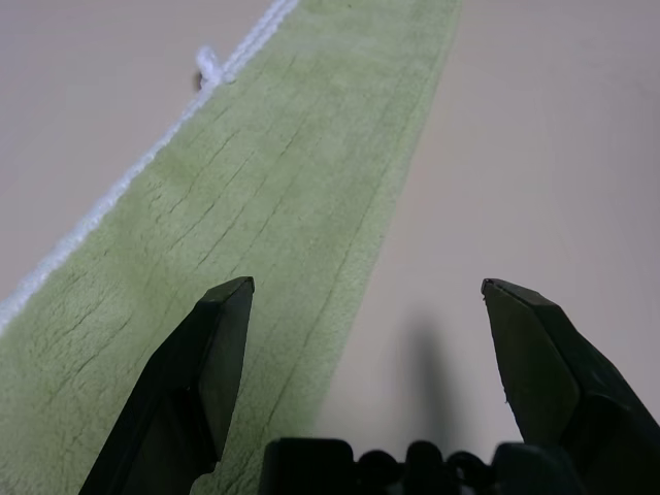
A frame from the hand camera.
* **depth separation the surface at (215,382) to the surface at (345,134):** 119 mm.
